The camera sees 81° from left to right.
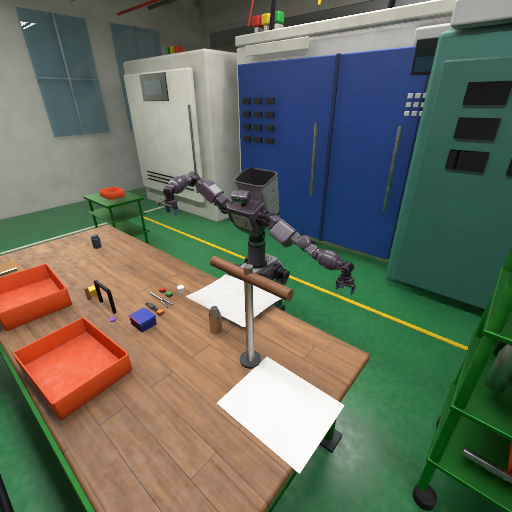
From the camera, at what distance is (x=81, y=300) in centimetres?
200.3

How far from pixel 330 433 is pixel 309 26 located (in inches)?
161.56

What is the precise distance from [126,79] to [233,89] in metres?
2.137

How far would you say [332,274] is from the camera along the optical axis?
3.763m

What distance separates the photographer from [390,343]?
2.696m

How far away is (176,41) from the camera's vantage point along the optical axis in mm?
7198

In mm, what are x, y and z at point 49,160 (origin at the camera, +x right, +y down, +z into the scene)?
(-4114, -1902, 5971)

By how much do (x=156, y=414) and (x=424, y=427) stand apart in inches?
70.10

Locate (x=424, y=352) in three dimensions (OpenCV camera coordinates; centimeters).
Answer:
(145.9, 83.6, 259.6)

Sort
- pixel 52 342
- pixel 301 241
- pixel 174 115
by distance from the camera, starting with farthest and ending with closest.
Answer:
pixel 174 115, pixel 301 241, pixel 52 342

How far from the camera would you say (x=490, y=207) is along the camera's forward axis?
2550 mm

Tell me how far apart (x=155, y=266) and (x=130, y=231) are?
82.07 inches

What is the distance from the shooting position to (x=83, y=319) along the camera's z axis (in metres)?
1.671

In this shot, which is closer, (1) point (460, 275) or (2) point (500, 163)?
(2) point (500, 163)

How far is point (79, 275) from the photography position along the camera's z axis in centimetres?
229.1

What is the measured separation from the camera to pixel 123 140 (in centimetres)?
694.1

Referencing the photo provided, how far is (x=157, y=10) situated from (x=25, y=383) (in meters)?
8.100

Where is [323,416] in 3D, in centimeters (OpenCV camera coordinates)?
(28.1, 66.8, 124.8)

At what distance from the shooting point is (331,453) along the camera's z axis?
186.6cm

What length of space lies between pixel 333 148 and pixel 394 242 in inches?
54.62

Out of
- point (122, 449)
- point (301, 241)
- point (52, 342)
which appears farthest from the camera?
point (301, 241)

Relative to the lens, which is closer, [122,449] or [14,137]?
[122,449]

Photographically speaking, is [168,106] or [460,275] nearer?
[460,275]
